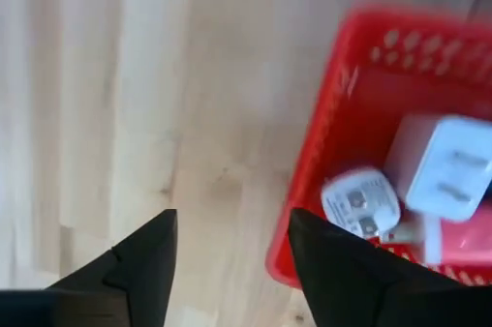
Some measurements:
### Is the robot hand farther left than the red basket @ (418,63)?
Yes.

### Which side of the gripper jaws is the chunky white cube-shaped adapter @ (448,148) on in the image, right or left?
Right.

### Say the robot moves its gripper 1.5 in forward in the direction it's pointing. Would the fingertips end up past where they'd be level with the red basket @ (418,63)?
No.

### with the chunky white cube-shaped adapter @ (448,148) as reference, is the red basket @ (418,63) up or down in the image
Up.

